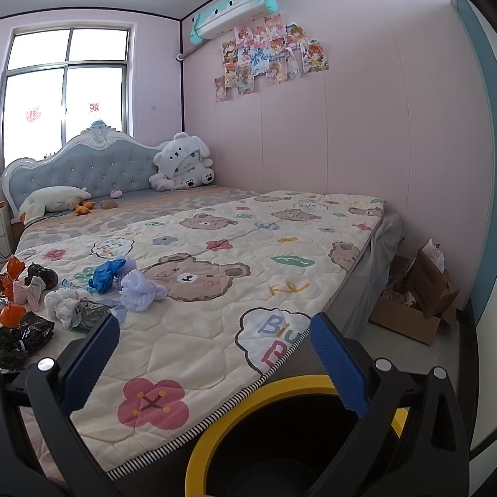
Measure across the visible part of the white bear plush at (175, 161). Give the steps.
True size ≈ 54.9 cm
Edges: (154, 164), (207, 157)
Apparent size = √((207 - 154)² + (164 - 157)²) = 53 px
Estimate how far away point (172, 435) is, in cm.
18.3
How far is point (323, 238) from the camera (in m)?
0.706
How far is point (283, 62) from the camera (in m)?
1.403
